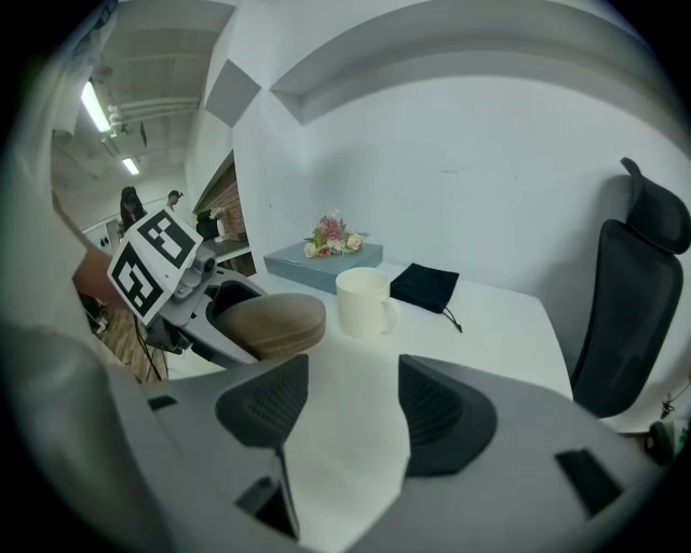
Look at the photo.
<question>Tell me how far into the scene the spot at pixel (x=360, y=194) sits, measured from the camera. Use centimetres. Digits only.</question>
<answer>55.0</answer>
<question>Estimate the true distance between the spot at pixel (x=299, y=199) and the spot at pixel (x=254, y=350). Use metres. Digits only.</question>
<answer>0.670</answer>
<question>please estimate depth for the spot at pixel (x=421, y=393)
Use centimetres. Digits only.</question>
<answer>7.8</answer>
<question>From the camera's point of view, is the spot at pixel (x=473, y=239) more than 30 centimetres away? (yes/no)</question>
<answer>Yes</answer>
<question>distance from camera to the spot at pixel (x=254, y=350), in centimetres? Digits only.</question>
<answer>15.5</answer>
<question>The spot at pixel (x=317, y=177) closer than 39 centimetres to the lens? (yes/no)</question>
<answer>No</answer>
